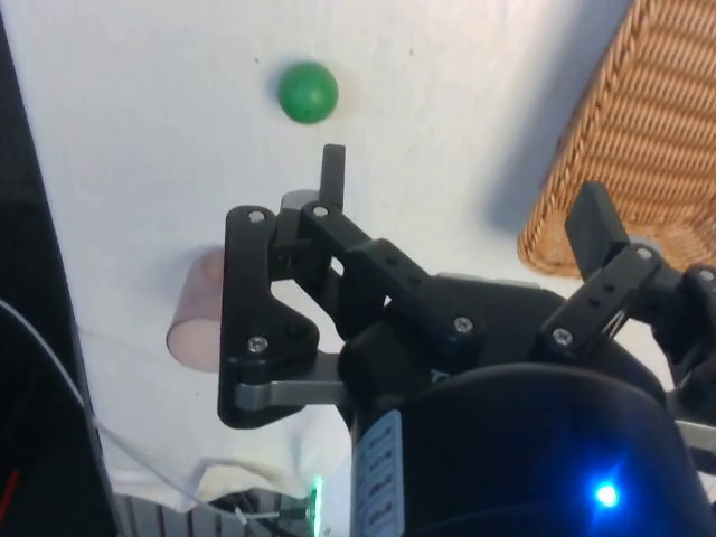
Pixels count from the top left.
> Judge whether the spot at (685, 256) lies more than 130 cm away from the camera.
no
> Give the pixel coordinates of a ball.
(308, 92)
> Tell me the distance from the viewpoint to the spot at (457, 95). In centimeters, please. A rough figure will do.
Looks like 52 cm.
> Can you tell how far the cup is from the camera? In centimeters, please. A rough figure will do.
The depth is 55 cm.
